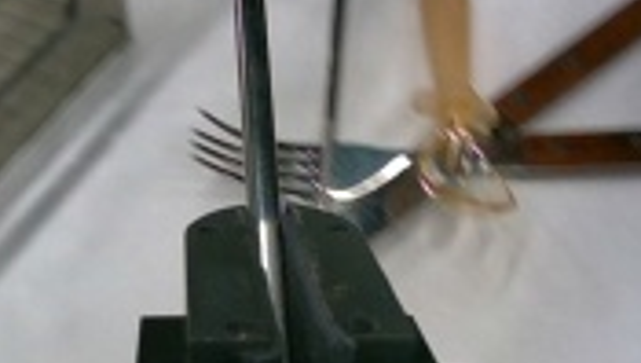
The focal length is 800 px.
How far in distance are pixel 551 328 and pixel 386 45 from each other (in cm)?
12.3

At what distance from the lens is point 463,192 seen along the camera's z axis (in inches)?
10.23

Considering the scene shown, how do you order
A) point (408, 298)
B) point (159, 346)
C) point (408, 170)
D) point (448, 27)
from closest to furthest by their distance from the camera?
point (159, 346)
point (408, 298)
point (408, 170)
point (448, 27)

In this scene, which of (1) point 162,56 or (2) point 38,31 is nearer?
(2) point 38,31

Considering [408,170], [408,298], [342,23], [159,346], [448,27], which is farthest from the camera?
[342,23]

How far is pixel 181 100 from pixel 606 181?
143 millimetres

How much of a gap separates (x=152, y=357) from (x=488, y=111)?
0.202 meters

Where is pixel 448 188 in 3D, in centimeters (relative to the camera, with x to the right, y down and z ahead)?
(3.9, 0.3, 25.8)

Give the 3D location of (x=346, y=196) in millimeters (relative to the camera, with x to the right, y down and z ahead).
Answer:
(7, 5, 257)

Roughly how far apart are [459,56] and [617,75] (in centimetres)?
6.1

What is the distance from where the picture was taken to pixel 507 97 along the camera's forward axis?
0.907 ft

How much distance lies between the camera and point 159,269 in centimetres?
23.8

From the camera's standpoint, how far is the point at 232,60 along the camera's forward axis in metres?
0.297

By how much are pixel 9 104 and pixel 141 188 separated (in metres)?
0.050

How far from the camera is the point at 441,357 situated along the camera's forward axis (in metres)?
0.226

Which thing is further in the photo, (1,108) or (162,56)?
(162,56)

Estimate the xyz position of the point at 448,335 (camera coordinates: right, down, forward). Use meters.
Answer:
(0.035, 0.044, 0.231)

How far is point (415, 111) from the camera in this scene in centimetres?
28.5

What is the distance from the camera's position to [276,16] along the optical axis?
31.3 cm

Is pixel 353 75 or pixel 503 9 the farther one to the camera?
pixel 503 9

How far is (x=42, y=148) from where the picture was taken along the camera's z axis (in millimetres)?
264

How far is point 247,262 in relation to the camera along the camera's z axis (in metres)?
0.094

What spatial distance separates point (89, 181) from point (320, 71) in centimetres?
9.4
